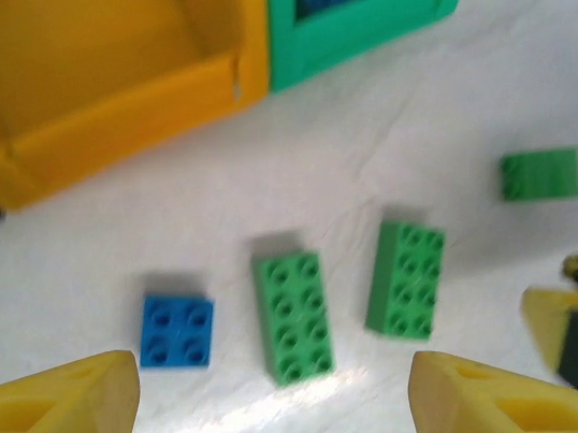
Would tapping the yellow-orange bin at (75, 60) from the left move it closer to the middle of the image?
yes
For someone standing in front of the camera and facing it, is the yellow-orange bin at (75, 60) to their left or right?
right
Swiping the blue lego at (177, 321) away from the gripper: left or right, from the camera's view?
left
